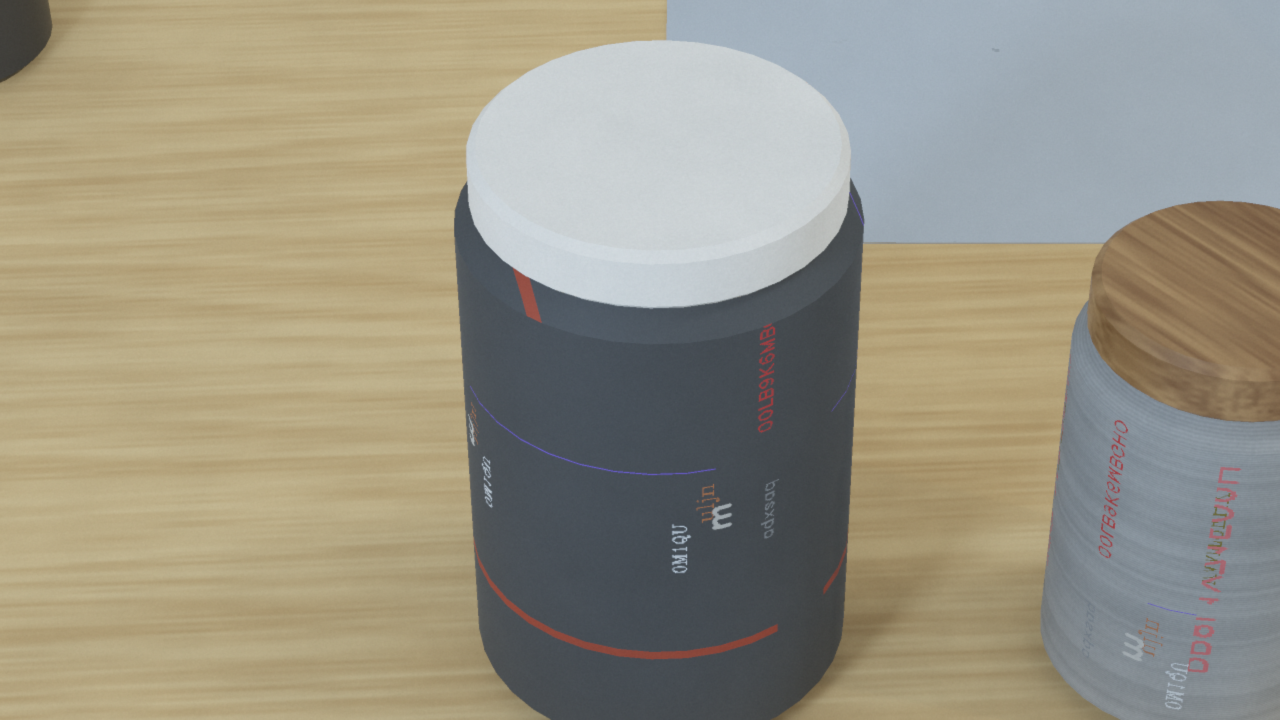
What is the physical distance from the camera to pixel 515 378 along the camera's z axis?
0.601 m

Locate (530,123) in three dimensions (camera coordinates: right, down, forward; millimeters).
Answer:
(-24, -51, 607)

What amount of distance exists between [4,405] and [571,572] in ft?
0.692

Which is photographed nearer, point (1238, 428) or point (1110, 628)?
point (1238, 428)

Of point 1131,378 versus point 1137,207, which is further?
point 1137,207

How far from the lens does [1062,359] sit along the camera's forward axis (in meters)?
0.774

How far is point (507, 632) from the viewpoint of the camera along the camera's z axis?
0.658 metres

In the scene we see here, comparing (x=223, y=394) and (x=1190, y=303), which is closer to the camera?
(x=1190, y=303)

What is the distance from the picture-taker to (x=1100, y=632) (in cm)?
65.0

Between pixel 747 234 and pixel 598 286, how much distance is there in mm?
32

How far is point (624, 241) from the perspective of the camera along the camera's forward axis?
1.882 ft

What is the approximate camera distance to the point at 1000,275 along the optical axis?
2.637ft

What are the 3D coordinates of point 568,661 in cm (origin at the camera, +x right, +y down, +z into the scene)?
(-1.6, 6.9, 64.6)

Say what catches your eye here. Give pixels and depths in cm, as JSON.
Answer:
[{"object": "jar", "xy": [659, 381], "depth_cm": 58.6}]

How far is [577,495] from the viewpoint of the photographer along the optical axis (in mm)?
611

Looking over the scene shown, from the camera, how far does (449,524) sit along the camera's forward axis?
72.4cm

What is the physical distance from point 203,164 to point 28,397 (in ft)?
0.376

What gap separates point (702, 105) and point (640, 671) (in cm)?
13.0
